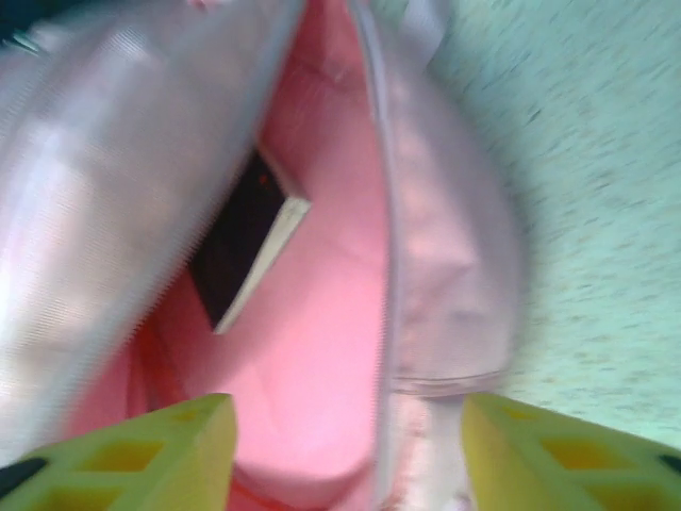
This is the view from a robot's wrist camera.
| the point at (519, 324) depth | 8.2 inches |
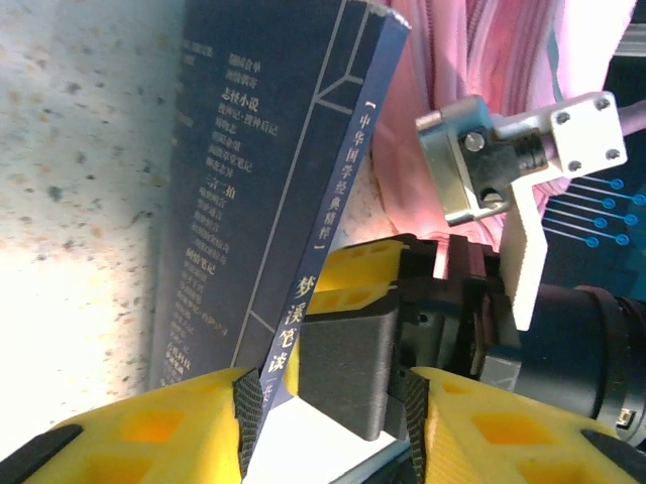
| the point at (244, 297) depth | 4.3 inches |
